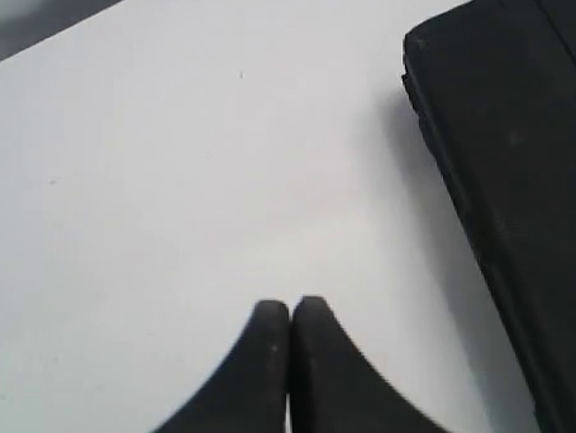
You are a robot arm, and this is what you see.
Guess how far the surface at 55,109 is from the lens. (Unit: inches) about 20.0 in
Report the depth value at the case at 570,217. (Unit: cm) about 27.8 cm
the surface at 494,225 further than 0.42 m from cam no
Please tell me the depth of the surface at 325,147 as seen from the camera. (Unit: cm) about 40.4 cm
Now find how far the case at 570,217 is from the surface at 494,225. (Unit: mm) about 32 mm
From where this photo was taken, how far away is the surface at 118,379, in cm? about 39.4 cm
